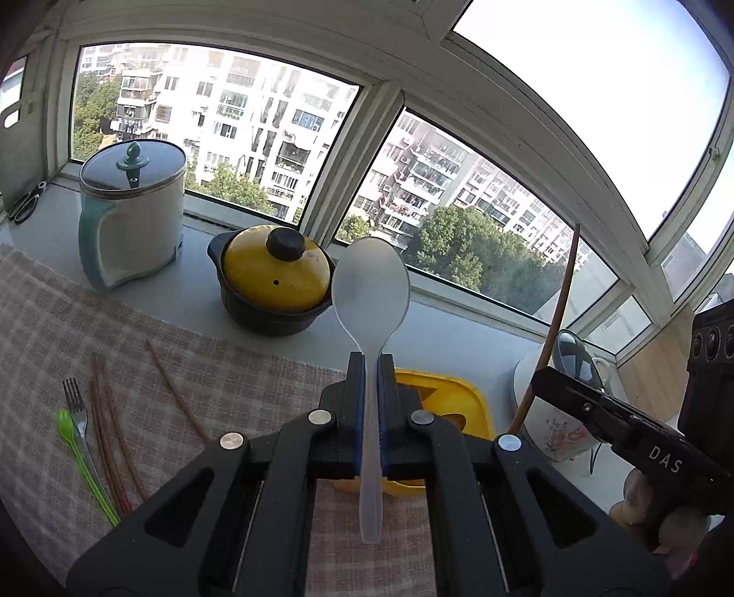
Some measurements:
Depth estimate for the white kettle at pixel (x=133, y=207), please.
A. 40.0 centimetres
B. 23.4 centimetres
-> B. 23.4 centimetres
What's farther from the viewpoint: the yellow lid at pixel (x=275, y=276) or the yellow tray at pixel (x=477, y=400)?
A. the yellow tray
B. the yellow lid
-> B. the yellow lid
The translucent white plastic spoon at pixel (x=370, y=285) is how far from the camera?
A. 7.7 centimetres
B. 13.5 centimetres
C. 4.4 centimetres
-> B. 13.5 centimetres
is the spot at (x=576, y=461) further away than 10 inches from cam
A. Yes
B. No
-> A. Yes
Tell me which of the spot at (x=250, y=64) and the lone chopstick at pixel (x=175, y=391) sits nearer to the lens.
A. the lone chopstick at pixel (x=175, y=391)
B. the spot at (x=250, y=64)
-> A. the lone chopstick at pixel (x=175, y=391)
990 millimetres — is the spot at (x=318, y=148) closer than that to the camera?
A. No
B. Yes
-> B. Yes
